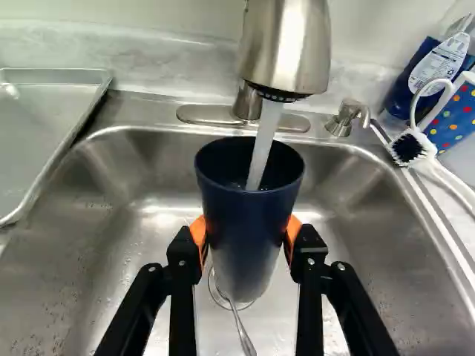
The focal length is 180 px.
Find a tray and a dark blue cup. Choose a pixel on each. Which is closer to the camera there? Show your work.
Tray: at (47, 104), depth ≈ 29.2 cm
Dark blue cup: at (246, 222), depth ≈ 11.5 cm
Comparison: 11.5 < 29.2
Closer to the camera: dark blue cup
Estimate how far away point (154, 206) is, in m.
0.408
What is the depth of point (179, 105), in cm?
34.1
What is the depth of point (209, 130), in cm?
31.2
